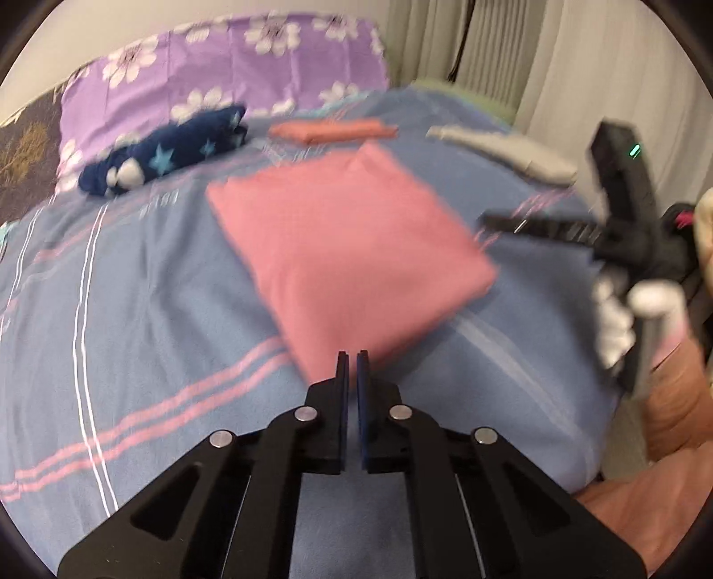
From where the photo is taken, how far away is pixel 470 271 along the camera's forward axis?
221mm

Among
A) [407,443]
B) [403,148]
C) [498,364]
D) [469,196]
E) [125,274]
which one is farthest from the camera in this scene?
[403,148]

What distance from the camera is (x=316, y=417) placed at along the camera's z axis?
77 mm

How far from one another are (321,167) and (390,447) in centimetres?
32.2

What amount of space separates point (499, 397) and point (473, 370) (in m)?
0.030

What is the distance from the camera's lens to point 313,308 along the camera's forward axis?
17.2 cm

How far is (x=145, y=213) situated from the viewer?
0.282 meters

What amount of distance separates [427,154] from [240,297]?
1.267ft

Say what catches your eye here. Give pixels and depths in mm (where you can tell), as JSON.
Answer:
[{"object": "folded pink garment", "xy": [342, 249], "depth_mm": 213}, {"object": "purple flowered pillow", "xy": [231, 67]}]

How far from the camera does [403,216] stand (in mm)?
253

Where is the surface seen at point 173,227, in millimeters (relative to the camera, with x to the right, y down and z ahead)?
(-209, -73, 262)

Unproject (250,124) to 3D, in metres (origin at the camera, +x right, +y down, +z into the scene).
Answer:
(-0.266, -0.428, 0.577)

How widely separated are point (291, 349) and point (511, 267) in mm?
246

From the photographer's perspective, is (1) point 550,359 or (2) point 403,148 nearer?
(1) point 550,359

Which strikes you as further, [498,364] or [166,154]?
[166,154]

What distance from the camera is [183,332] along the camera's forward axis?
0.601 ft

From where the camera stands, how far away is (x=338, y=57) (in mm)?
871

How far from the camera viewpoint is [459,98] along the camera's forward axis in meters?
0.775
